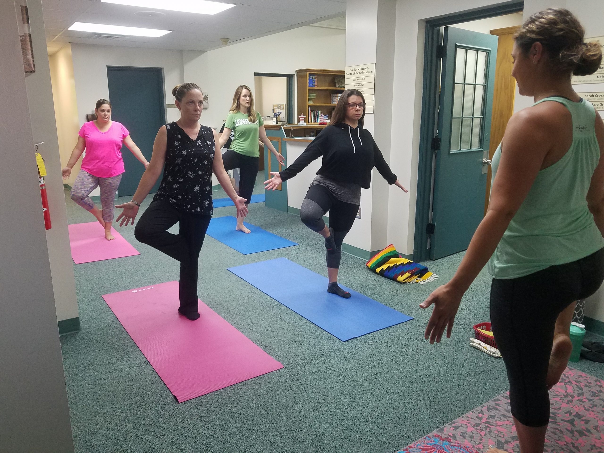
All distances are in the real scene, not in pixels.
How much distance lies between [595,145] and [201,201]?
2042 mm

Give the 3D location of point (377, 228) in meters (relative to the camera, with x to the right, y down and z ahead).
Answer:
(0.68, 0.02, 4.13)

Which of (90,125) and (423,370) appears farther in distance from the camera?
(90,125)

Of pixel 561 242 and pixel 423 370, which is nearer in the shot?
pixel 561 242

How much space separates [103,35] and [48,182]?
4267mm

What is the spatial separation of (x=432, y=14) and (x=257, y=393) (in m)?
3.03

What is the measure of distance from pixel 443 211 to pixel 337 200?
4.72 feet

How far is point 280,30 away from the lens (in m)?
5.75

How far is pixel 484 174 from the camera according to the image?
4.38 metres

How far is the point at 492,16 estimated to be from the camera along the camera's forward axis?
326 cm

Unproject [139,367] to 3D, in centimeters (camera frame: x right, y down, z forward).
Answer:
(-85, 74, 240)

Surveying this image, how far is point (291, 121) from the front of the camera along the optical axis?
31.8 feet

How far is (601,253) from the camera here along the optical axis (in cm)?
123

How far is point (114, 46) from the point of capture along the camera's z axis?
697 cm

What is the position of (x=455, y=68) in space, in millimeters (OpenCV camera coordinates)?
(1281, -1321, 3842)

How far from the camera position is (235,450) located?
1.78 meters

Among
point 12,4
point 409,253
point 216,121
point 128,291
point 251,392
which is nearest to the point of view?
point 12,4

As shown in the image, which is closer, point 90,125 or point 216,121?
point 90,125

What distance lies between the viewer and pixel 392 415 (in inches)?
78.9

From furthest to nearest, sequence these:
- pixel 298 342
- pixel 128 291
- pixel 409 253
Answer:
pixel 409 253
pixel 128 291
pixel 298 342

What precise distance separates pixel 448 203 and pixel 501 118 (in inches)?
49.7

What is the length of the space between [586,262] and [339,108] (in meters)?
2.13

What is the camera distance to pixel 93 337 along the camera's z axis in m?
2.73
